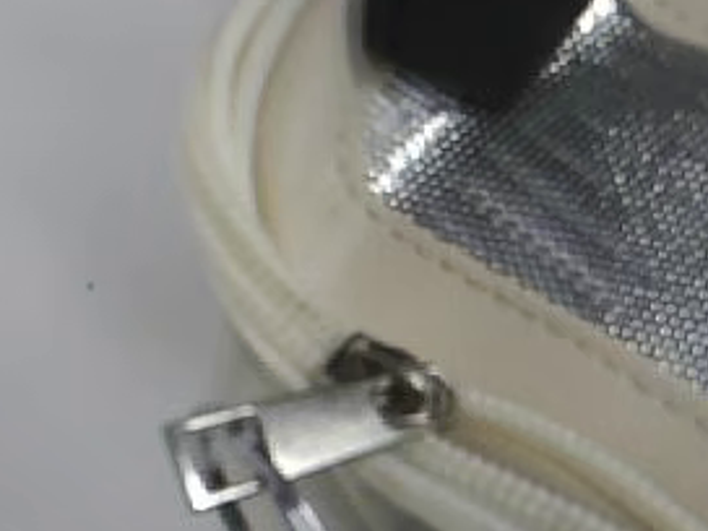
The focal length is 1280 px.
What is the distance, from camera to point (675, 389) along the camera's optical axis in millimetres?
116

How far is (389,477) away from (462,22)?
0.162 feet

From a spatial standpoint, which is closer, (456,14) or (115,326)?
(456,14)

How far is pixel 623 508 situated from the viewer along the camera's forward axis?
0.106 metres

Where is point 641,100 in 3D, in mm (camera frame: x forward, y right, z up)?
(134, 30, 17)

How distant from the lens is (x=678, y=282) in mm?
122

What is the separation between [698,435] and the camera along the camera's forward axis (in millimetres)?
113

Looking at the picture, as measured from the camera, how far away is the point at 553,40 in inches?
5.28

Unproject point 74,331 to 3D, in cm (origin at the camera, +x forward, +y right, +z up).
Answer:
(27.8, -6.1, -1.5)

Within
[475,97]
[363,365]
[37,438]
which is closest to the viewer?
[363,365]

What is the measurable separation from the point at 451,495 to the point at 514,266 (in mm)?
25

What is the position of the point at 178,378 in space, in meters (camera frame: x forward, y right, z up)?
(0.272, -0.038, -0.024)

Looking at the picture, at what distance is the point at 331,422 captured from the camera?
0.359 feet

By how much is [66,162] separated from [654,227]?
0.667ft

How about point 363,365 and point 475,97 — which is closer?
point 363,365

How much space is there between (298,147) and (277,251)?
0.042ft

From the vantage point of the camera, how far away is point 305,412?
0.110 m

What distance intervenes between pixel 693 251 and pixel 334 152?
37 millimetres

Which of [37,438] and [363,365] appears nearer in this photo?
[363,365]

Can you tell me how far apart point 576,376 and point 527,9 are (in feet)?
0.129

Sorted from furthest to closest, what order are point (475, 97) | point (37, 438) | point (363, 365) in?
point (37, 438), point (475, 97), point (363, 365)

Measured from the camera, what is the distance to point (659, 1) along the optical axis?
0.463 feet

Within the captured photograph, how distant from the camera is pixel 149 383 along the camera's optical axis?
0.271 meters
